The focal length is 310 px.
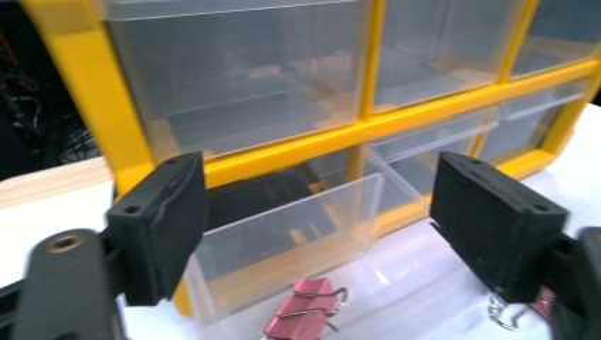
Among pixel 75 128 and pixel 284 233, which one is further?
pixel 75 128

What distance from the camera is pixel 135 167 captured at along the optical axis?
0.439 ft

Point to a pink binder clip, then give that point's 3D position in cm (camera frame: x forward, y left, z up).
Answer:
(308, 306), at (18.6, -0.5, -8.3)

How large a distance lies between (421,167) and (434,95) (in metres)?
0.06

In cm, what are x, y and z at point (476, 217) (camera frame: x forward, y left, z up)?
(8.1, -4.7, -1.2)

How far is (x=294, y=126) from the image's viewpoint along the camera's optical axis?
167 millimetres

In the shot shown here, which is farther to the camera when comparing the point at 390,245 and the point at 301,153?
the point at 390,245

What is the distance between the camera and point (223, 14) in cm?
12.2

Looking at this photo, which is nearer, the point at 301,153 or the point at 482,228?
the point at 482,228

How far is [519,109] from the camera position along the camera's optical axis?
245mm

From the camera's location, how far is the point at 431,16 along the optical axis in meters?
0.17

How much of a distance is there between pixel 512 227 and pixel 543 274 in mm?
13

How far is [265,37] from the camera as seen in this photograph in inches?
5.31

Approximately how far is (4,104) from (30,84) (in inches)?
4.98

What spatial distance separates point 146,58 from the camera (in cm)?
11.9

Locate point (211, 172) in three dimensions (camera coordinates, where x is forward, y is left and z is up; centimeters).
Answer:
(15.4, 4.4, -0.1)

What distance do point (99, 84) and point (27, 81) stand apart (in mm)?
1695

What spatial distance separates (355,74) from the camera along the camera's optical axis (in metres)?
0.17
